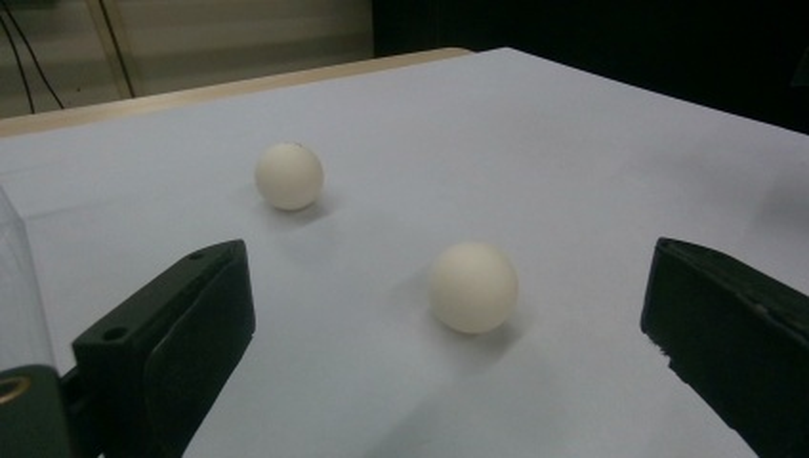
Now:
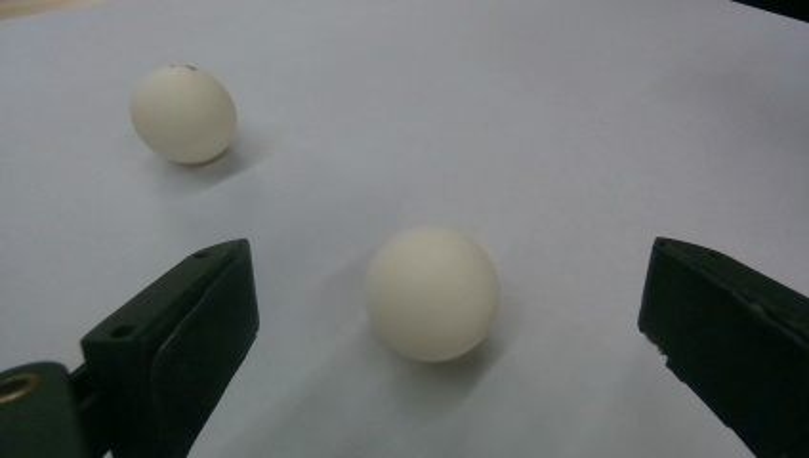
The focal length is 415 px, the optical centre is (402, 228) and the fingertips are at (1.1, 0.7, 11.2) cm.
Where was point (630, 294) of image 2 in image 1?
[630, 306]
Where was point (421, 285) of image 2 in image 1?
[467, 274]
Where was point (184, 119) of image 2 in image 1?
[292, 177]
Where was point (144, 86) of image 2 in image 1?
[264, 155]
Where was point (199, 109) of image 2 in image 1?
[298, 172]
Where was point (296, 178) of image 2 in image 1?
[366, 221]
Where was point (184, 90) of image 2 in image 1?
[290, 158]
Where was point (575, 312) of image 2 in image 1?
[579, 313]
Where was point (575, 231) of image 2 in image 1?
[581, 260]
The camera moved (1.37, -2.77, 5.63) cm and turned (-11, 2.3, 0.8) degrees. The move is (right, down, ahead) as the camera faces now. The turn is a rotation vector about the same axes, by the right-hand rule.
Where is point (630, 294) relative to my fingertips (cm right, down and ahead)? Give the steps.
Match in image 1: (630, 306)
Lens distortion: small
Corrected for the turn = (630, 306) rotated by (11, -2.3, -0.8) degrees = (606, 222)
Shift in y = 222 − 294 = -72 px
Pixels from centre = 222 − 228 = -6 px
Depth = (focal length × move down − pixels from centre × move ahead) ÷ shift = (415 × (-2.77) − (-6) × 5.63) ÷ (-72) = (-1149.55 − (-33.78)) ÷ (-72) = -1115.77 ÷ (-72) = 15.5 cm
Right of the camera = (x − centre x) × depth ÷ focal length = (630 − 402) × 15.5 ÷ 415 = 8.5 cm
Down from the camera = (y − centre y) × depth ÷ focal length = (294 − 228) × 15.5 ÷ 415 = 2.5 cm
From the fingertips = (right, down, depth) − fingertips = (8.5, 2.5, 15.5) − (1.1, 0.7, 11.2) = (7.4, 1.8, 4.3) cm
Between the fingers? no
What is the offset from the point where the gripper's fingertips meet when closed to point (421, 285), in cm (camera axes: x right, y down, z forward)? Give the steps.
Match in image 1: (467, 274)
Lens distortion: small
Corrected for the turn = (467, 274) rotated by (11, -2.3, -0.8) degrees = (450, 193)
Shift in y = 193 − 285 = -92 px
Pixels from centre = 193 − 228 = -35 px
Depth = (focal length × move down − pixels from centre × move ahead) ÷ shift = (415 × (-2.77) − (-35) × 5.63) ÷ (-92) = (-1149.55 − (-197.05)) ÷ (-92) = -952.5 ÷ (-92) = 10.4 cm
Right of the camera = (x − centre x) × depth ÷ focal length = (421 − 402) × 10.4 ÷ 415 = 0.5 cm
Down from the camera = (y − centre y) × depth ÷ focal length = (285 − 228) × 10.4 ÷ 415 = 1.4 cm
From the fingertips = (right, down, depth) − fingertips = (0.5, 1.4, 10.4) − (1.1, 0.7, 11.2) = (-0.6, 0.7, -0.8) cm
Between the fingers? yes
